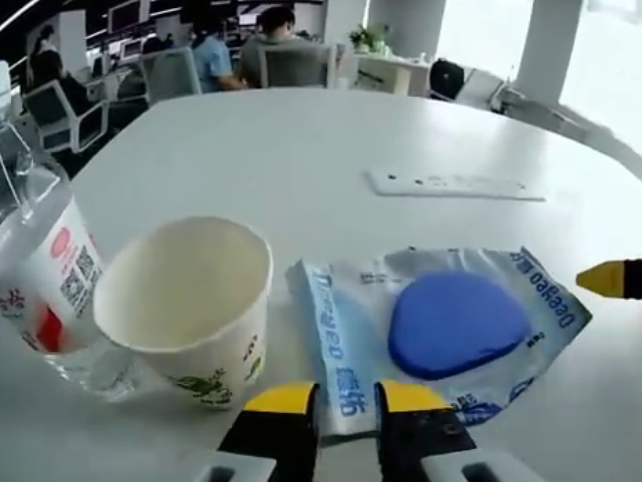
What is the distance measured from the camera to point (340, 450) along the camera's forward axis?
0.120 m

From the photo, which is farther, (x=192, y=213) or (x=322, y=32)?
(x=322, y=32)

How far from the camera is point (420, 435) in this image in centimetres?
6.5

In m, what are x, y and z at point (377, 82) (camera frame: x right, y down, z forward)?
(0.842, -2.482, 4.007)

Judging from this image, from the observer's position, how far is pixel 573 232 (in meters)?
0.298

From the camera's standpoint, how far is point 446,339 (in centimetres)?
16.0

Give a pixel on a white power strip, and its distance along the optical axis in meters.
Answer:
(457,182), 0.353 meters

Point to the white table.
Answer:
[323,141]

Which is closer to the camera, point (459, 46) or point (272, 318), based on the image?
point (272, 318)

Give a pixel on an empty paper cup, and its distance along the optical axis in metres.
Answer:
[192, 307], 0.141 metres

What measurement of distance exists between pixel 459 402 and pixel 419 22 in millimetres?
5235

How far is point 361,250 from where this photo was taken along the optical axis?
0.238 metres

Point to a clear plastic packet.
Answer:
(448, 321)

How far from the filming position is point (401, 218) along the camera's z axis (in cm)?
27.7

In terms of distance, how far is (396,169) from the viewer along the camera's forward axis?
1.194 ft

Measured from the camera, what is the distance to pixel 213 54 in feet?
4.573

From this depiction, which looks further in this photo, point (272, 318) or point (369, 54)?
point (369, 54)

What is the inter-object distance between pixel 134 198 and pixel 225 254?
245mm

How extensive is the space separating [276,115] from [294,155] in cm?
20.6

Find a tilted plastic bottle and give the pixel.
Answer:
[22,252]

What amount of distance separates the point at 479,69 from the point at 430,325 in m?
2.383

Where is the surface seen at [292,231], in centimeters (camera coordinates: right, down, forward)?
(-2.5, -0.8, 25.3)
